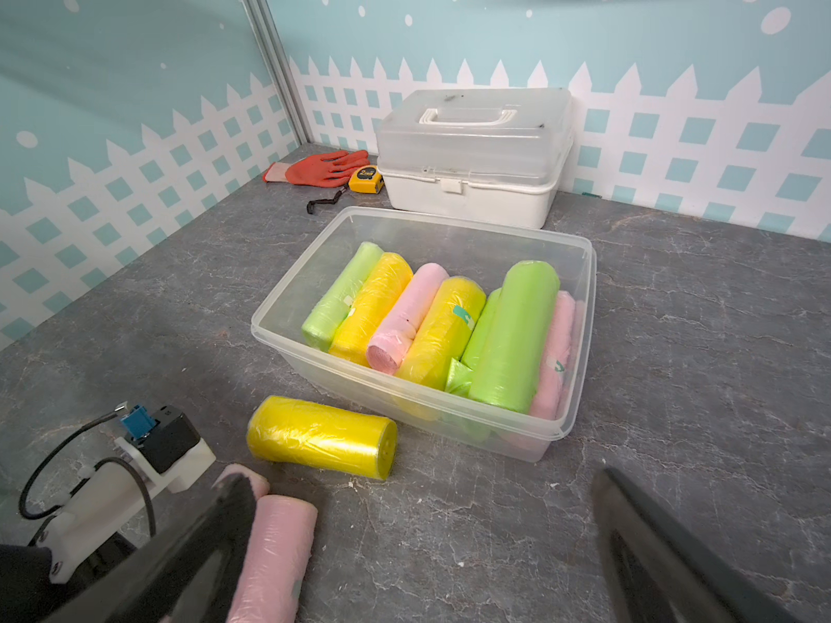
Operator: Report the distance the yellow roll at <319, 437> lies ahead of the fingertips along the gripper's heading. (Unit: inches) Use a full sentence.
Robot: The fingertips would come level with the yellow roll at <319, 437> after a forward move of 6.2in.
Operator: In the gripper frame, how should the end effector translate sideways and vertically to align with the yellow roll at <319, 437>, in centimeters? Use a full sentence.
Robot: The sideways and vertical offset from the gripper's axis to the yellow roll at <319, 437> is 8.8cm left and 14.5cm down.
